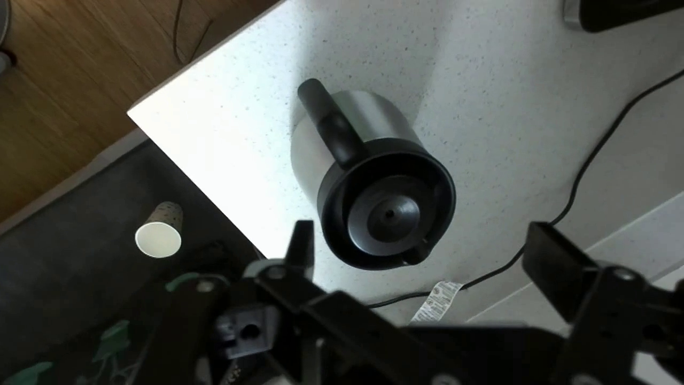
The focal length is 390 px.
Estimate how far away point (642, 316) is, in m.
0.093
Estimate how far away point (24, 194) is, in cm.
133.9
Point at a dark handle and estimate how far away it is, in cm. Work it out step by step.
Position in the image: (338, 134)
Edge pixels: (317, 131), (343, 113)
Apparent size = sqrt((343 - 317)^2 + (131 - 113)^2) = 32 px
Real size: about 2.6 cm
Depth = focal length * real size / apparent size = 390 * 2.6 / 32 = 31.7 cm
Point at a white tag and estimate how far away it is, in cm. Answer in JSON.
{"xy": [433, 309], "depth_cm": 64.8}
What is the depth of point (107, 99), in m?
1.256
